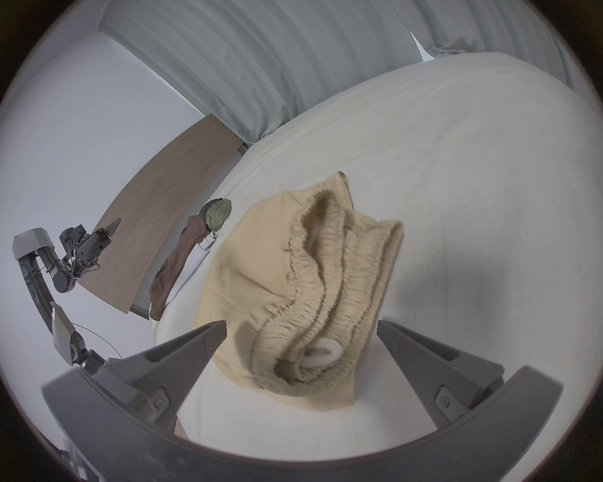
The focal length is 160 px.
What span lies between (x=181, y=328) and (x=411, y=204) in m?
0.466

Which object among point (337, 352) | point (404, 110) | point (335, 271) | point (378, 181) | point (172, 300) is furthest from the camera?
point (172, 300)

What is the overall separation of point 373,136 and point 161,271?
78.0cm

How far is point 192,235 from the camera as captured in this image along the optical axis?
48.8 cm

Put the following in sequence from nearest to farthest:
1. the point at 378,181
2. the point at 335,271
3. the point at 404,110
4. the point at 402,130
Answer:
the point at 335,271, the point at 378,181, the point at 402,130, the point at 404,110

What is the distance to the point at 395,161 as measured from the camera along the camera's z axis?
0.564ft

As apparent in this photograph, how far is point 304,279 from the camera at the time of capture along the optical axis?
121 mm

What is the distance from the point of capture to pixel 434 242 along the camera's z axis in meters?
0.103

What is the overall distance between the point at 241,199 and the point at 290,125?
676mm

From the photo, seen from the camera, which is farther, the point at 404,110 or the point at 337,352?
the point at 404,110

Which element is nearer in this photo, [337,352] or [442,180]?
[337,352]

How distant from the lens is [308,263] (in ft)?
0.396

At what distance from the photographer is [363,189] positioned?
18.1 centimetres

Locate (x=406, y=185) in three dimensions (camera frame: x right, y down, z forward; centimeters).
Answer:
(10.9, -5.8, 14.4)

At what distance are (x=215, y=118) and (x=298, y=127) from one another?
96.0cm

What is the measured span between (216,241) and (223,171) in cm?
94.7

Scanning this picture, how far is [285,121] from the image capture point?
40.50 inches

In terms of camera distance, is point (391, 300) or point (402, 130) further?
point (402, 130)

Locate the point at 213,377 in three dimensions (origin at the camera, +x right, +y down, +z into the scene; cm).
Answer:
(-11.7, 18.1, 16.1)

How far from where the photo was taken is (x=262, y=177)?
477 millimetres

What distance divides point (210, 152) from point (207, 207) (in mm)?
781

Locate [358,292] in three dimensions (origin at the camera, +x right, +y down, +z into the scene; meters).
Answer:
(0.040, 0.036, 0.109)

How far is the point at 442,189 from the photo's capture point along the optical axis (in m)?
0.116
